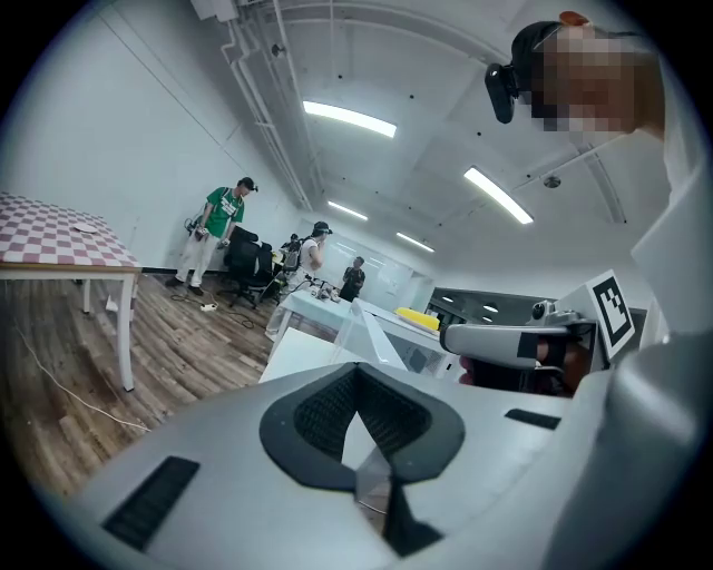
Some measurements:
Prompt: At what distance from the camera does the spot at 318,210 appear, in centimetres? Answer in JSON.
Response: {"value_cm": 550.2}

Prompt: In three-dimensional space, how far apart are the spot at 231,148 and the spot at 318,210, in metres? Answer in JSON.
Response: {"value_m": 3.665}

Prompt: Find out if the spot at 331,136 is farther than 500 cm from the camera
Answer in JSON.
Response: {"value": false}

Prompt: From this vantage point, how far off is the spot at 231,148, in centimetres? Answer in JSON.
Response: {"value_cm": 192.5}

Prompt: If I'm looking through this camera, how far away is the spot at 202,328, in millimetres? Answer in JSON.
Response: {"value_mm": 1342}

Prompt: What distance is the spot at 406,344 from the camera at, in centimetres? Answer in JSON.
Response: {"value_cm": 67.5}

